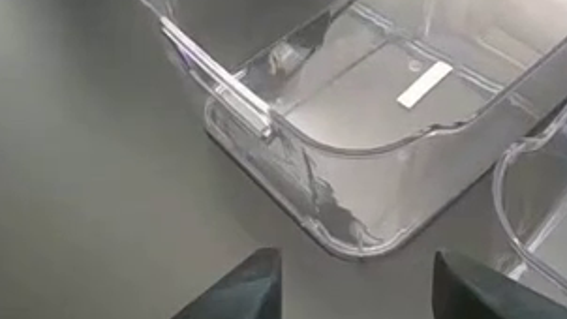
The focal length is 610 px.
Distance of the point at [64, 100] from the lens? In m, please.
0.379 meters
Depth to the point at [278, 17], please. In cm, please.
39.7 centimeters
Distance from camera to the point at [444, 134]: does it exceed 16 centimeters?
Yes
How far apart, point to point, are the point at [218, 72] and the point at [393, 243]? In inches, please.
4.9 inches
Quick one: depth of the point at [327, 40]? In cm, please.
38.1 centimeters
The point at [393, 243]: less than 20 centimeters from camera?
No
